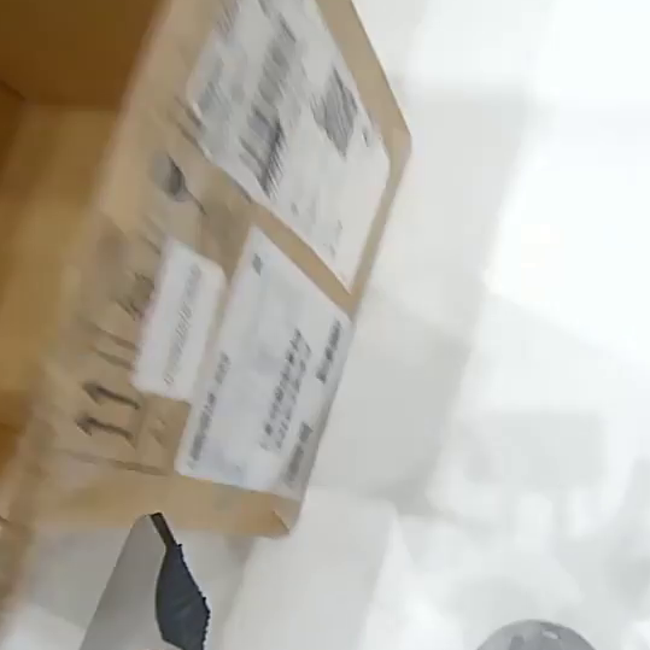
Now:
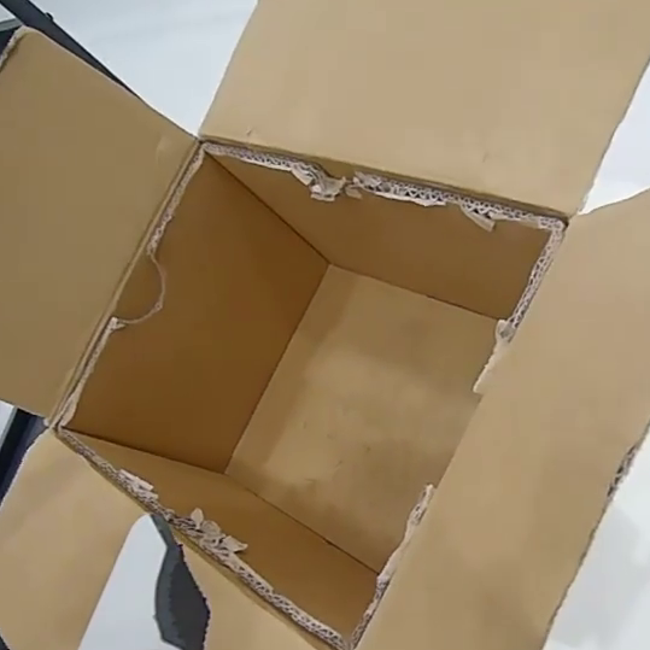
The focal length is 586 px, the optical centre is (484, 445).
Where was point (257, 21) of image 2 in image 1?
out of view
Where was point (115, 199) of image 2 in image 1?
out of view
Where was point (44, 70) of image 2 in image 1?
out of view
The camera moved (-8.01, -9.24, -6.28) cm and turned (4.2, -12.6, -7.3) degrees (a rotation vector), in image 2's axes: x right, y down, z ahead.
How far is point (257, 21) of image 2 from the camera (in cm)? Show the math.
Same point in image 1: out of view, so can't triangulate
Depth by eye: about 40.6 cm
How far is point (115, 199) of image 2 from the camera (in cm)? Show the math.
Same point in image 1: out of view, so can't triangulate
Depth by eye: about 39.1 cm
